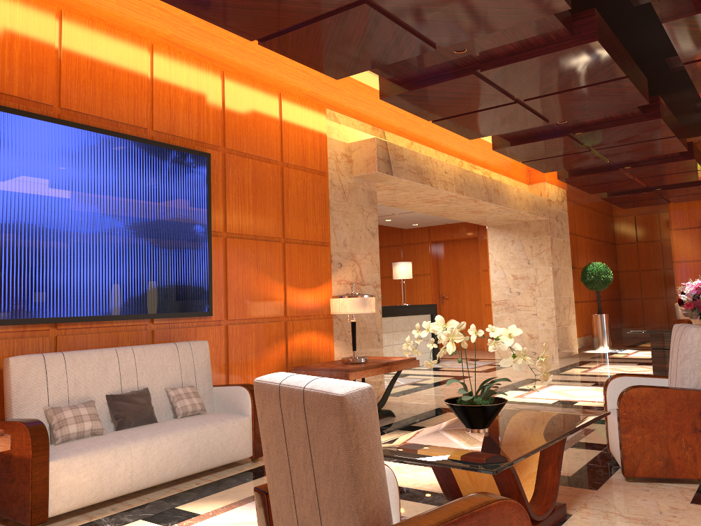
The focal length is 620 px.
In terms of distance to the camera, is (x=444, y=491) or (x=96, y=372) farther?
(x=96, y=372)

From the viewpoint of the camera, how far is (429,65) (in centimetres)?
569

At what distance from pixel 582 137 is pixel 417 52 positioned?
12.7 feet

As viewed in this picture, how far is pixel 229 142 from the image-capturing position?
5.80 m

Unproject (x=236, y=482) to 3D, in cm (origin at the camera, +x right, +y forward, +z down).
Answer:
(-79, 431, 150)

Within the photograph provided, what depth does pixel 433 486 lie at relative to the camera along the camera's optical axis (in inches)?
159

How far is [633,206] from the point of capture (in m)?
14.8

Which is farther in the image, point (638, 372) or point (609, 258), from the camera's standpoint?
point (609, 258)

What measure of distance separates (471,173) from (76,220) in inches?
251

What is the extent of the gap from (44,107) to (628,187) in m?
10.8

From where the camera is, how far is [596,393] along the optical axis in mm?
7599

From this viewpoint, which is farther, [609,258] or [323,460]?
[609,258]

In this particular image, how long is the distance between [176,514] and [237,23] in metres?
3.35

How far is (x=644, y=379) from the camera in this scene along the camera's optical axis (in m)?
4.51

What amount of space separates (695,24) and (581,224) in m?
10.9

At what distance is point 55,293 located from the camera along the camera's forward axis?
169 inches

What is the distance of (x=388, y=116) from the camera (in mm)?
8223

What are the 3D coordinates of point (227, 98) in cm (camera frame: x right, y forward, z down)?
(-117, 582, -156)

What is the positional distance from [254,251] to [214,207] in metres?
0.63

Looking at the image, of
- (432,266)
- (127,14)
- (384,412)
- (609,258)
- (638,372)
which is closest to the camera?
(127,14)

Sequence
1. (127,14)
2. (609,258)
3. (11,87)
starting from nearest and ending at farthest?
(11,87) → (127,14) → (609,258)

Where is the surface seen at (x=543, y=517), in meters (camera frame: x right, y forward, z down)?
(0.97, 3.17, 1.28)

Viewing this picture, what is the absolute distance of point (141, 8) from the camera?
16.8 ft
